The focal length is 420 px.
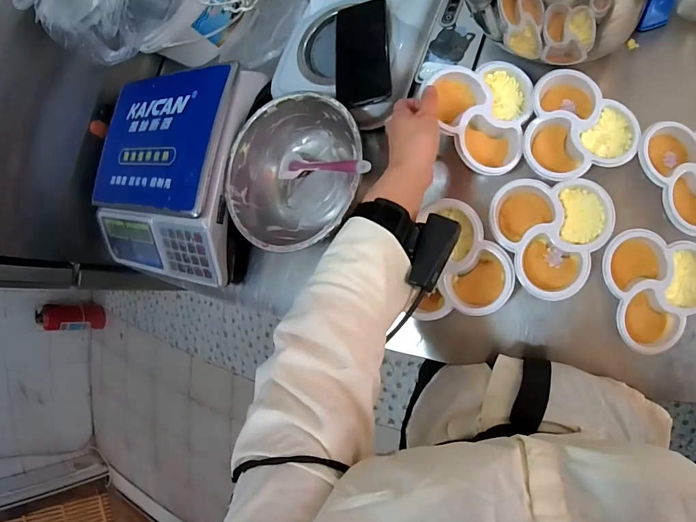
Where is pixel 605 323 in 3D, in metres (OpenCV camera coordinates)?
(0.304, 0.079, 0.432)

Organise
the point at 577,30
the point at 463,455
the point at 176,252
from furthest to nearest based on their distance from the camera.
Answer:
the point at 176,252, the point at 577,30, the point at 463,455

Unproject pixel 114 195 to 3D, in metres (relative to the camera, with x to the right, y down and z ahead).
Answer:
(-0.413, -0.105, 0.640)

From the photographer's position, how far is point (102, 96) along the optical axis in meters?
0.715

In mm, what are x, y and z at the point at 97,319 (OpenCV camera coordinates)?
(-1388, 312, 1971)

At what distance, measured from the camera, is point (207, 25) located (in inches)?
24.56

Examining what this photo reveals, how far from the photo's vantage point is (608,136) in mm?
405

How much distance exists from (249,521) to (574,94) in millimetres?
556

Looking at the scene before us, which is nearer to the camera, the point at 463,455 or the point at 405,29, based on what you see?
the point at 463,455

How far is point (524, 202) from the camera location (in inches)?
18.98

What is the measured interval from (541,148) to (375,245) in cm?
25.9

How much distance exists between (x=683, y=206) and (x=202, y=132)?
636 millimetres

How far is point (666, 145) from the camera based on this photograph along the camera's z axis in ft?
1.283

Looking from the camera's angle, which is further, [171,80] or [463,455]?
[171,80]

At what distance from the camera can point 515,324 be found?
0.475 m

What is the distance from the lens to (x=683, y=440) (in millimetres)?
917

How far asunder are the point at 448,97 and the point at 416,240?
0.206 m

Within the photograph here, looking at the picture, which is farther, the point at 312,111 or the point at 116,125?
the point at 116,125

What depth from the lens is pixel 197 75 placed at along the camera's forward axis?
574mm

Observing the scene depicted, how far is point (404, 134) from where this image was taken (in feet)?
1.334

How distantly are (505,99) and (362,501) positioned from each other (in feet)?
1.495

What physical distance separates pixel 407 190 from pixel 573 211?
20.4cm

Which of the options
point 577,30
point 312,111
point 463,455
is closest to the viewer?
point 463,455
